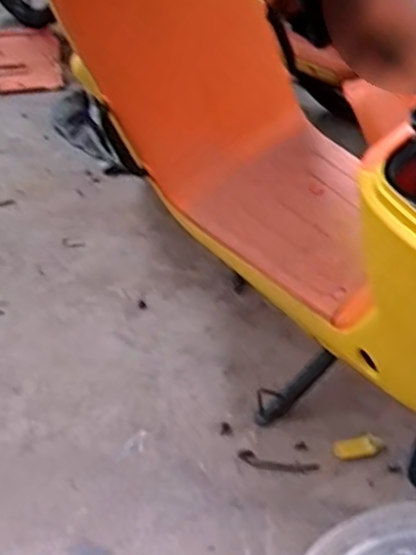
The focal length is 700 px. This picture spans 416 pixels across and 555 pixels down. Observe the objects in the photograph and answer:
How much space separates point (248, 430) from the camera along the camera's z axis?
105.0cm

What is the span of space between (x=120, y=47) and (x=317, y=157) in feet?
1.12

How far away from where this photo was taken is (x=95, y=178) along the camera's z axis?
4.794 ft

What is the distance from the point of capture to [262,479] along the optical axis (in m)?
0.99

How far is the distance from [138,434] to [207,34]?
611 millimetres

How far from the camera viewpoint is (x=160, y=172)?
1107 millimetres

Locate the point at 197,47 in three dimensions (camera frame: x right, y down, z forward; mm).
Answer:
(-16, -355, 1075)

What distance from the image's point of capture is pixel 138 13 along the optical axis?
1042mm

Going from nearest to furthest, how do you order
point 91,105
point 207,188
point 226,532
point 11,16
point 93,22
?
point 226,532 < point 93,22 < point 207,188 < point 91,105 < point 11,16

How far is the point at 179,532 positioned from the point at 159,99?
629mm

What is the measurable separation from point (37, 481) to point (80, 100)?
95.6 cm

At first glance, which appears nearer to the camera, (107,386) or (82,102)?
(107,386)

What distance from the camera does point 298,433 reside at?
1.05m

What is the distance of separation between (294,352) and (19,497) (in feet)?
1.54

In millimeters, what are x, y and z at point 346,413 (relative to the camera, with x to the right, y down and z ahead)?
(210, 206, 1062)

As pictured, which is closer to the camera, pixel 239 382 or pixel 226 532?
pixel 226 532

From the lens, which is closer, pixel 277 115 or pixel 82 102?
pixel 277 115

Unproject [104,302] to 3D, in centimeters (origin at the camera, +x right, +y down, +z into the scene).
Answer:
(-17.8, 4.2, 122.5)

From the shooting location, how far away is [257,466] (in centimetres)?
100.7

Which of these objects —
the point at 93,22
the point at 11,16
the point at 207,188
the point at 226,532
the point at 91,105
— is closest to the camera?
the point at 226,532

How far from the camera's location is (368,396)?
3.493 ft

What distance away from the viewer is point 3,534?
0.90m

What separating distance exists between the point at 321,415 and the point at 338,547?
21.9 cm
